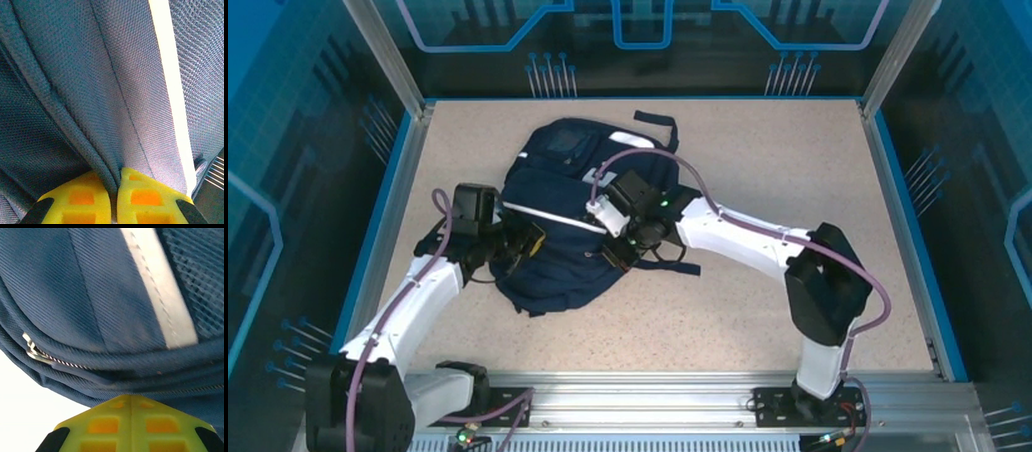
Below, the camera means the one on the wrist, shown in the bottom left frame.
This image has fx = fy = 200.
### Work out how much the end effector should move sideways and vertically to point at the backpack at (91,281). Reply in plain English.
Needs 1.4 cm to the left and 5.6 cm up to point at the backpack at (91,281).

